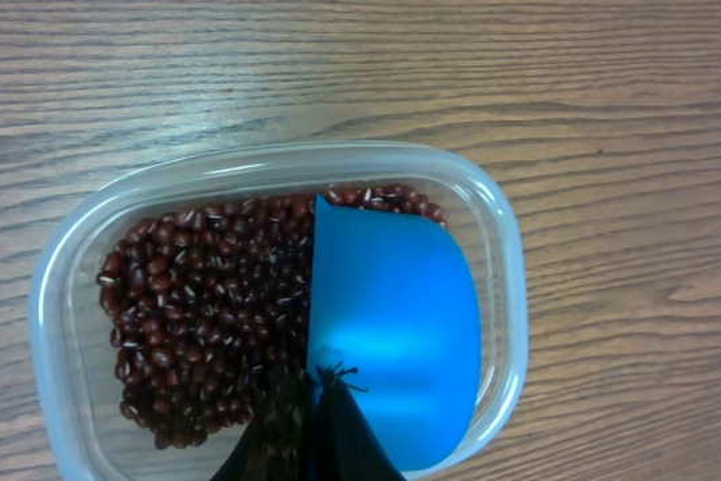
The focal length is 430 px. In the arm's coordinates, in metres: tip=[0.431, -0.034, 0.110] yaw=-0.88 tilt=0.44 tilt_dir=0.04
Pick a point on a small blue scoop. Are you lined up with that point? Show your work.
Small blue scoop: at (395, 315)
Going straight down, the gripper lands at: (270, 319)
Error right in the image ≈ 0.023 m
Error up in the image ≈ 0.015 m
Image right, in the arm's axes = (cos(yaw), sin(yaw)) = (cos(-0.88), sin(-0.88)) = (0.637, -0.771)
Image up, in the arm's axes = (-sin(yaw), cos(yaw)) = (0.771, 0.637)
Move = error right · image right + error up · image up = 0.023 · (0.637, -0.771) + 0.015 · (0.771, 0.637) = (0.026, -0.008) m
New position = tip + move = (0.431, -0.034) + (0.026, -0.008) = (0.457, -0.042) m
Length of the move = √(0.026² + (-0.008)²) = 0.027 m
Lined up (within 0.02 m)? 0.027 ≥ 0.02, so no
